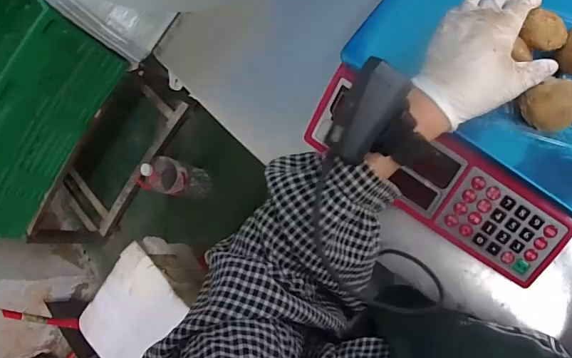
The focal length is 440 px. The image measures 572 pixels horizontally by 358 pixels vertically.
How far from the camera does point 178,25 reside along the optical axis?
60.4 centimetres

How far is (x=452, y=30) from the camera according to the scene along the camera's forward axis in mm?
312

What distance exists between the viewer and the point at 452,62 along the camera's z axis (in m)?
0.294

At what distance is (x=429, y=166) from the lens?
42.0cm

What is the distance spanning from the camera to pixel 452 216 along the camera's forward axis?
0.423m

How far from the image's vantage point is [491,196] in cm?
39.7

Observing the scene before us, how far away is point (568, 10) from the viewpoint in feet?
1.121

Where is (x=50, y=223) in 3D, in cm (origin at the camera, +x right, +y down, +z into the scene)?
(-96.8, 19.8, 157.3)

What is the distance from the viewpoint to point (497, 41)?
0.290m

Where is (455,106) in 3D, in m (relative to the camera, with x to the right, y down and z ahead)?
(0.123, -0.053, 0.297)

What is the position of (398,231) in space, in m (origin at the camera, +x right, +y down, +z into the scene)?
(0.127, 0.061, 0.486)

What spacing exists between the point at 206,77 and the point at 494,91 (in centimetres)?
45.9

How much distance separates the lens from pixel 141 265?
71.8 centimetres
